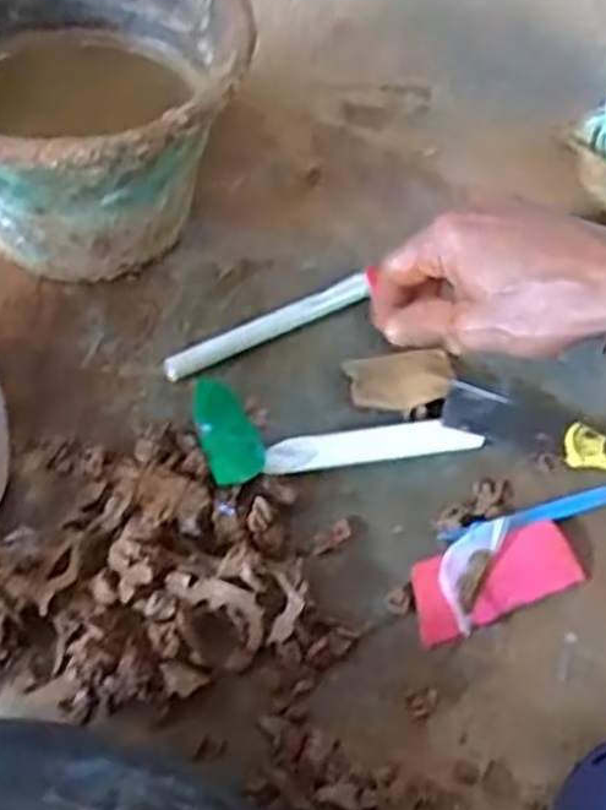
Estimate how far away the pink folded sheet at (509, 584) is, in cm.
52.9
